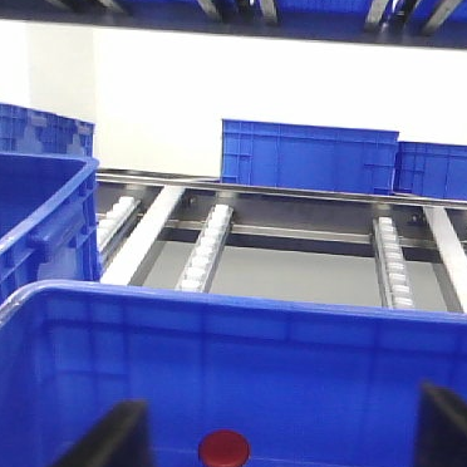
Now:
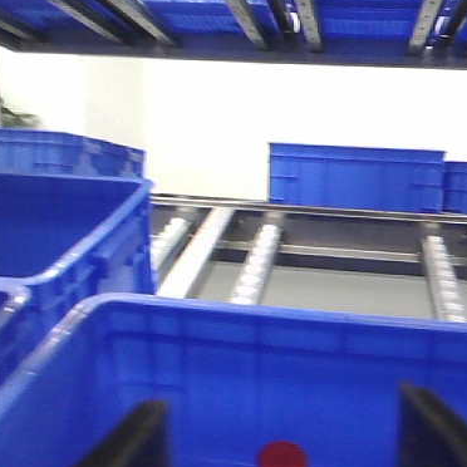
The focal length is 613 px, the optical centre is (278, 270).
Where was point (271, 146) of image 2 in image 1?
[225, 122]
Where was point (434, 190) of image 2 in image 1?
[387, 170]
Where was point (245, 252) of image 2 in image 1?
[196, 232]
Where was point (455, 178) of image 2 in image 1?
[407, 158]
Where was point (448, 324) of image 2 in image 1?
[393, 312]
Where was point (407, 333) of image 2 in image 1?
[352, 321]
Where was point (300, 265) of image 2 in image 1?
[251, 245]
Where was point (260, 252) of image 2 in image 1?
[211, 233]
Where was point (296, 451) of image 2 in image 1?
[241, 440]
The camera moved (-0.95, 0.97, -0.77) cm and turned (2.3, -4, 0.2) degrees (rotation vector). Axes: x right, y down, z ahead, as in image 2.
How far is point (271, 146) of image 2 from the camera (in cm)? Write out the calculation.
In image 1: (225, 122)
Lens distortion: small
With the camera's turn undone = (225, 122) rotated by (-2.3, 4, -0.2) degrees = (268, 148)
Disparity in x = 268 - 271 = -3 px, too small to triangulate
Depth: about 143.5 cm
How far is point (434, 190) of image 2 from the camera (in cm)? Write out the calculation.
In image 1: (387, 170)
Lens distortion: small
With the camera's turn undone = (387, 170) rotated by (-2.3, 4, -0.2) degrees = (431, 193)
Disparity in x = 431 - 434 = -3 px, too small to triangulate
Depth: about 141.8 cm
